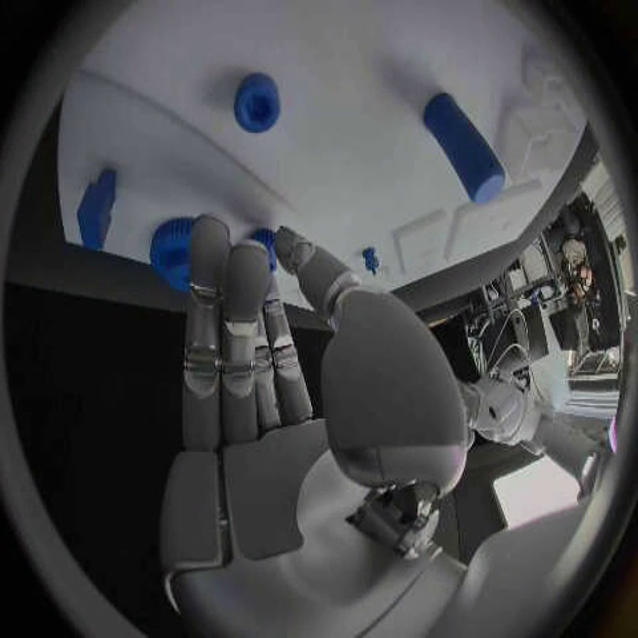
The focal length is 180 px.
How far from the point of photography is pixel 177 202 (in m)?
0.075

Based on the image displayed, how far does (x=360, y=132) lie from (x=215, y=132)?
60 mm

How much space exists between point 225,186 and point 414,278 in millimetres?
281

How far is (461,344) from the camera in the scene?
1.815m

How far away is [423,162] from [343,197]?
0.170 feet

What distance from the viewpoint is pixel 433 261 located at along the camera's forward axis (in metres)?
0.204

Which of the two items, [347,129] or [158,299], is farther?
[158,299]

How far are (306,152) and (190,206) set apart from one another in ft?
0.227

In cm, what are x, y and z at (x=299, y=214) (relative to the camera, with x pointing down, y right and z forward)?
(-5.4, -1.0, 10.9)

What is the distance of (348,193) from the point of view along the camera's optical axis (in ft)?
0.318

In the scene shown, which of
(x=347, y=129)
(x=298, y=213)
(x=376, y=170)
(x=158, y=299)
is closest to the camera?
(x=347, y=129)

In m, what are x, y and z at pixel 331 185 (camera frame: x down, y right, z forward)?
(-0.060, 0.010, 0.090)

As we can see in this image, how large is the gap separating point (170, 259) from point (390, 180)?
0.464 ft

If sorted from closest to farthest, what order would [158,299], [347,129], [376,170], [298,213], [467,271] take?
[347,129], [376,170], [298,213], [158,299], [467,271]

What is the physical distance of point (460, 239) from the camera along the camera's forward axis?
16.6 cm

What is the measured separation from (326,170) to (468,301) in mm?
1468

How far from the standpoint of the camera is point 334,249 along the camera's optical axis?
0.508 feet

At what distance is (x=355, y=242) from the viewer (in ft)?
0.498

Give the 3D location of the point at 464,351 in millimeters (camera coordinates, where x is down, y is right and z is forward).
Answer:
(333, 1882, 1771)

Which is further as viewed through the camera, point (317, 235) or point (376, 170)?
point (317, 235)

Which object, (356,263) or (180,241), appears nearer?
(180,241)

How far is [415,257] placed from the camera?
0.179 metres

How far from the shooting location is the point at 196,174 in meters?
0.066
